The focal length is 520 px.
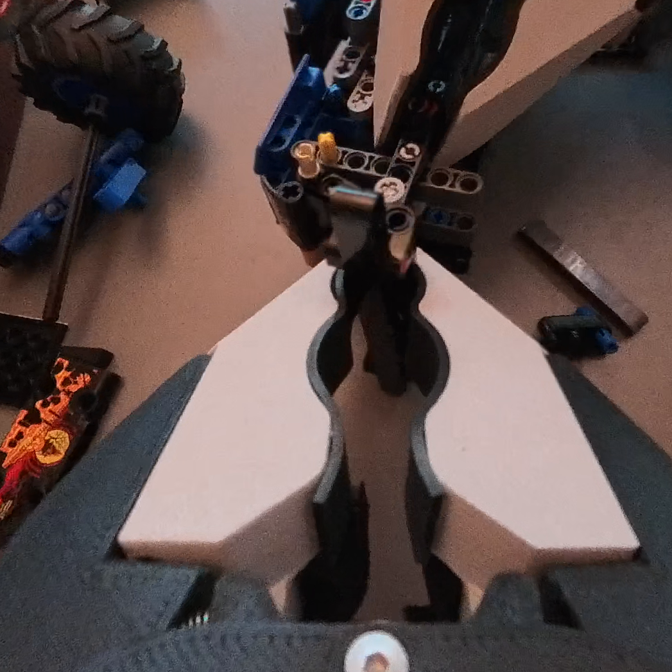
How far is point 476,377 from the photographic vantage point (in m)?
0.088

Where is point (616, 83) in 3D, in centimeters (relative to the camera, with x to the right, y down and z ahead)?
(12.1, -10.9, 20.6)

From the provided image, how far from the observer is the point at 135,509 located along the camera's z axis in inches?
2.83

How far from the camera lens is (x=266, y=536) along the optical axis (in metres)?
0.068

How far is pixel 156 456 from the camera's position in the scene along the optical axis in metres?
0.079

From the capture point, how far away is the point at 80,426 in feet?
0.600

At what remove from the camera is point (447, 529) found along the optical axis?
0.070 meters

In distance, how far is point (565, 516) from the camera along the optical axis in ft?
0.216

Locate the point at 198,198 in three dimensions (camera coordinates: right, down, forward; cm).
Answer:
(-5.4, -5.7, 21.2)

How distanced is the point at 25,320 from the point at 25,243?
29 mm

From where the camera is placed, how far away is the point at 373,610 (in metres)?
0.163

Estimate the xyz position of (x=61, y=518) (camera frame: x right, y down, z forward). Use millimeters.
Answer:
(-35, 23, 72)

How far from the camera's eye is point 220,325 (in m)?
0.195
